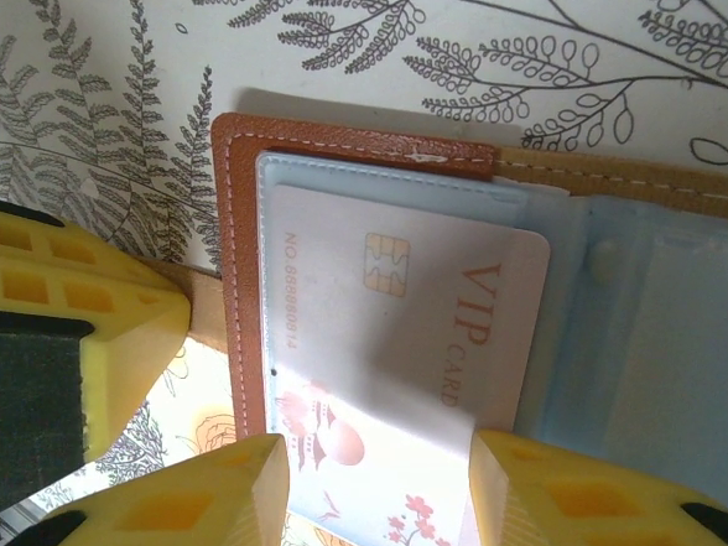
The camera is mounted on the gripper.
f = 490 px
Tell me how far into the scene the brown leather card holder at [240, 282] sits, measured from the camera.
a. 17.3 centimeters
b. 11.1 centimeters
b. 11.1 centimeters
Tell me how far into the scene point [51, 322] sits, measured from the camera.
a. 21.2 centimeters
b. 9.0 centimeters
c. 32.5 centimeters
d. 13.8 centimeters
b. 9.0 centimeters
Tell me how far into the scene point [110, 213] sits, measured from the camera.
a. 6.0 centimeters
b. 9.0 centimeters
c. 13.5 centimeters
c. 13.5 centimeters
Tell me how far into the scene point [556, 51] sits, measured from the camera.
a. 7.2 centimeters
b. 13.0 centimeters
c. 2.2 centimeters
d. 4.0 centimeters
a. 7.2 centimeters
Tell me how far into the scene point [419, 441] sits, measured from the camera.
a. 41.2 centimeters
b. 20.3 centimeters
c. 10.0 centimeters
c. 10.0 centimeters
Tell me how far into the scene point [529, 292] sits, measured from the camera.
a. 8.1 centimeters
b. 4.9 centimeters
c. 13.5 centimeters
a. 8.1 centimeters
